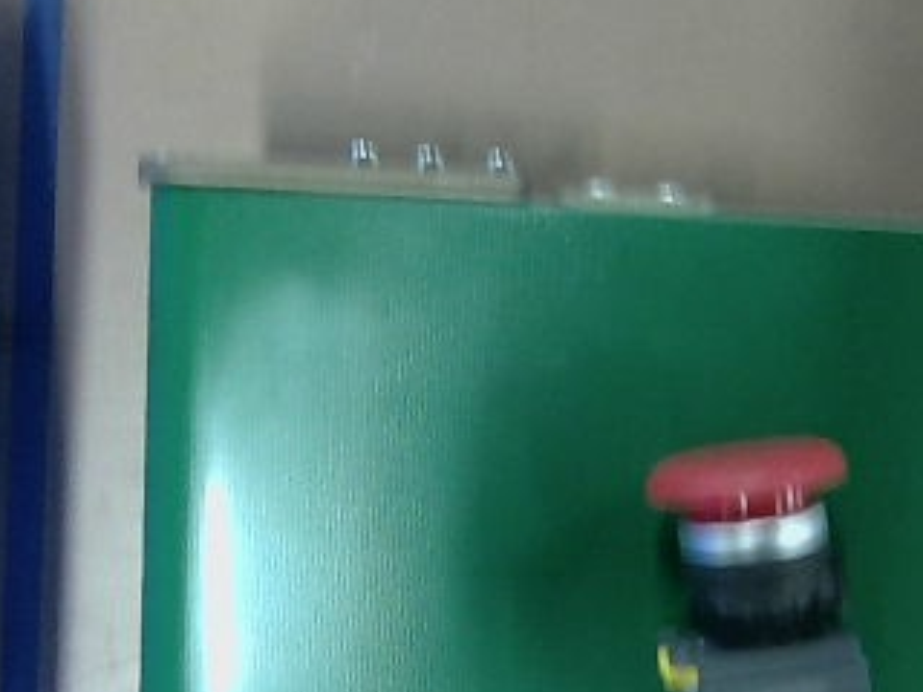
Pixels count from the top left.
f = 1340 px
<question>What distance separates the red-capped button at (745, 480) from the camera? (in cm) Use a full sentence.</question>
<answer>In camera coordinates, the red-capped button at (745, 480) has a depth of 27.4 cm.</answer>
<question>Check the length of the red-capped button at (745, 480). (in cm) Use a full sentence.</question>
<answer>At full length, the red-capped button at (745, 480) measures close to 4.2 cm.</answer>
